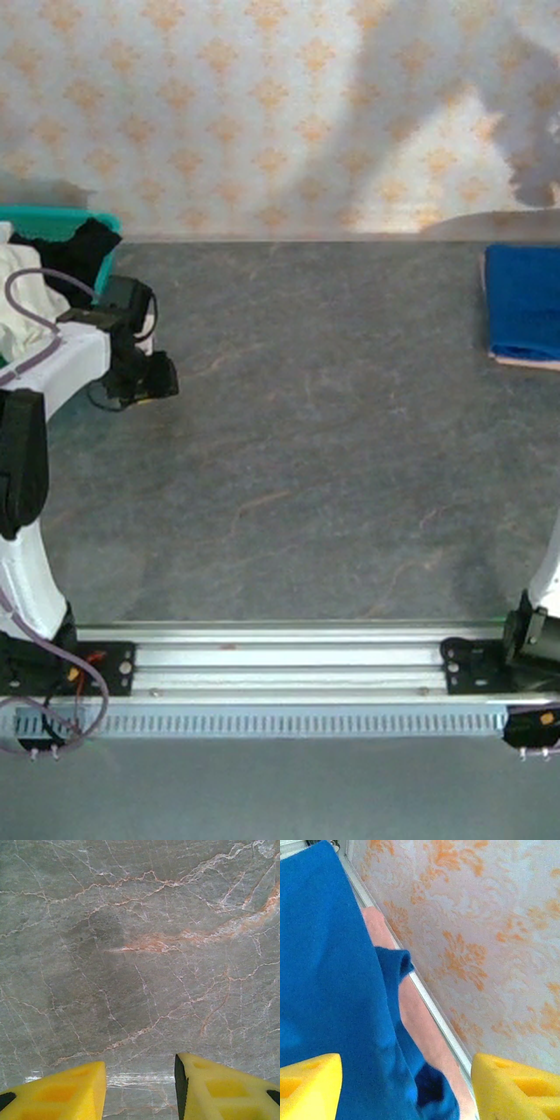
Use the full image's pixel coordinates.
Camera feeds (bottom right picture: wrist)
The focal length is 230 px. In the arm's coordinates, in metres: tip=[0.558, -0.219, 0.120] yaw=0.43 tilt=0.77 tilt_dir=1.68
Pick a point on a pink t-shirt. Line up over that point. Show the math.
Pink t-shirt: pixel (419, 1021)
Spot straight below the gripper: (393, 1059)
Error right in the image ≈ 0.038 m
Error up in the image ≈ 0.025 m
Image right, in the arm's axes = (cos(yaw), sin(yaw)) = (cos(0.43), sin(0.43)) = (0.909, 0.417)
Image up, in the arm's axes = (-sin(yaw), cos(yaw)) = (-0.417, 0.909)
Move = error right × image right + error up × image up = 0.038 × (0.909, 0.417) + 0.025 × (-0.417, 0.909) = (0.024, 0.039) m
New position = tip + move = (0.558, -0.219) + (0.024, 0.039) = (0.582, -0.180) m
Length of the move = √(0.024² + 0.039²) = 0.046 m
Lined up before the move (within 0.02 m)? 0.046 ≥ 0.02, so no
